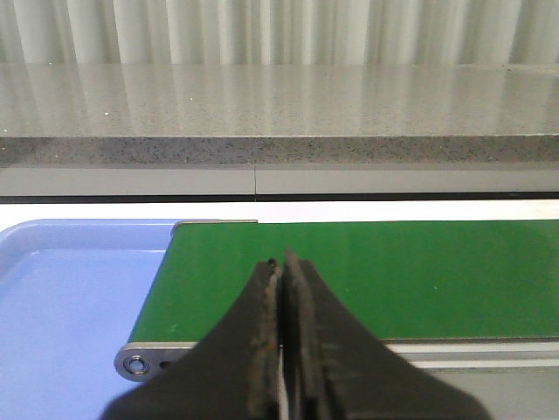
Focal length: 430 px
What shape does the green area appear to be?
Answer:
It appears roughly rectangular.
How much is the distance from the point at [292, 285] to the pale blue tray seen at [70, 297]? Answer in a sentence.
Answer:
The distance is about 0.374 m.
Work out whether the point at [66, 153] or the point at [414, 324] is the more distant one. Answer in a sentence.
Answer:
It's the point at [66, 153].
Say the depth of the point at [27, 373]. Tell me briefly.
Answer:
Estimated at 0.326 m.
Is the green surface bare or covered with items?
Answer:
The green surface looks bare, with no items on it.
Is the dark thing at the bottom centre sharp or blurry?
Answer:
Blurry and out of focus
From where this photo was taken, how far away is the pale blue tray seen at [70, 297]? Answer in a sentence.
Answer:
I'd say 0.404 m.
